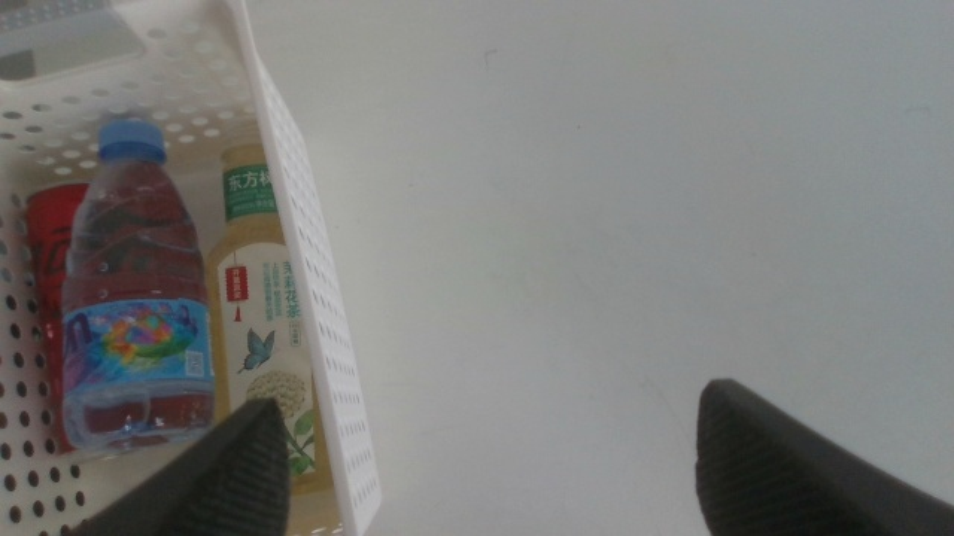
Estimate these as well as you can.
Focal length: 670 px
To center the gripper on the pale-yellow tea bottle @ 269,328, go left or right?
Left.
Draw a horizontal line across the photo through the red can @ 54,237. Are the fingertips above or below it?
Below.
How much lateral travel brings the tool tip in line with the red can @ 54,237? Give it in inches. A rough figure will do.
9 inches left.
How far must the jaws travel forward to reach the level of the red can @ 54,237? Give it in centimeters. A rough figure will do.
23 centimeters.
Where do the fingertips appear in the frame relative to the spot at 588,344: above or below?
Below.
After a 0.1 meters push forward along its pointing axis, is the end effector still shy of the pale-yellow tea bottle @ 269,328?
Yes.
